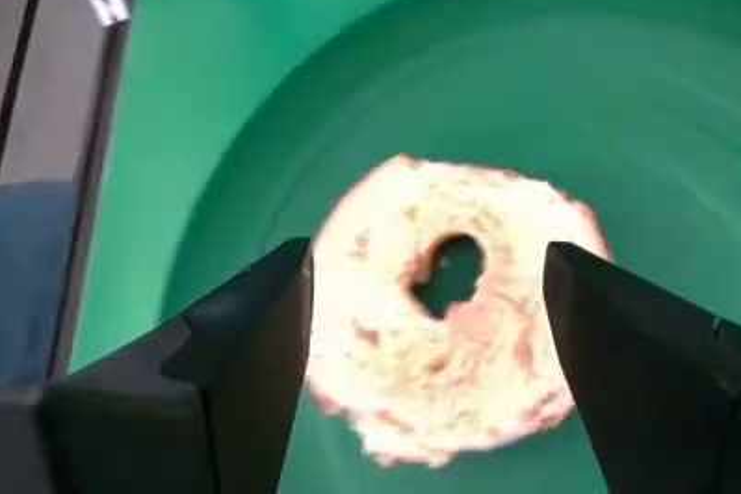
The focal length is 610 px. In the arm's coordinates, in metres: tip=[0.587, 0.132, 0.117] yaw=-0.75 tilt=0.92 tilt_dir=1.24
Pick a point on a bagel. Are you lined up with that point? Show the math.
Bagel: at (446, 312)
Going straight down, the gripper lands at: (534, 332)
Error right in the picture ≈ -0.025 m
Error up in the picture ≈ 0.008 m
Picture right, in the arm's axes = (cos(yaw), sin(yaw)) = (cos(-0.75), sin(-0.75)) = (0.732, -0.682)
Picture up, in the arm's axes = (-sin(yaw), cos(yaw)) = (0.682, 0.732)
Move = error right · picture right + error up · picture up = -0.025 · (0.732, -0.682) + 0.008 · (0.682, 0.732) = (-0.013, 0.023) m
New position = tip + move = (0.587, 0.132) + (-0.013, 0.023) = (0.574, 0.155) m
Length of the move = √((-0.013)² + 0.023²) = 0.026 m
Lined up (within 0.02 m)? 0.026 ≥ 0.02, so no
